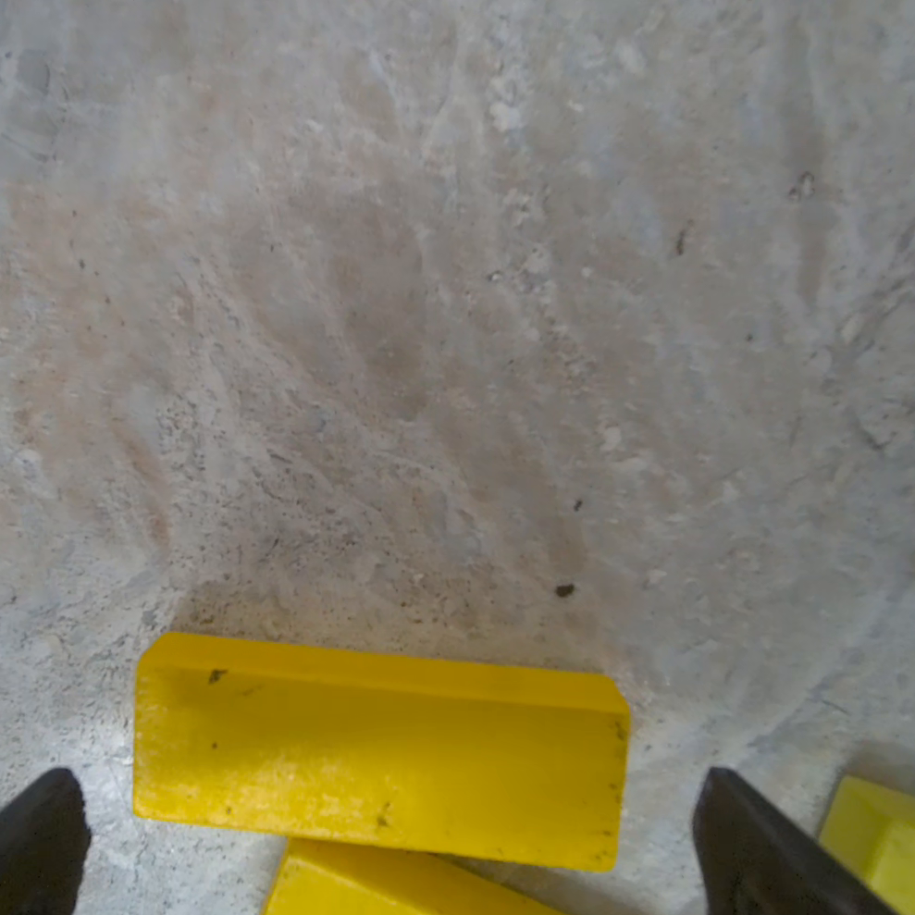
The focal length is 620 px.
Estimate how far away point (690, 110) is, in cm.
11.3
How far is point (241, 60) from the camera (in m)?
0.118
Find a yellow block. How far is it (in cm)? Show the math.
Position in the image: (472, 760)
Edge pixels: (135, 727), (623, 775)
Span in pixels = sqrt((623 - 135)^2 + (775 - 727)^2) = 490 px
True span: about 9.0 cm
Distance = focal length * true span / span in pixels = 620 * 9.0 / 490 = 11.4 cm
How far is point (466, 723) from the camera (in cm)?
11.5
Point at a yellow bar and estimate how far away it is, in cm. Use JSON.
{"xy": [361, 902], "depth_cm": 11.8}
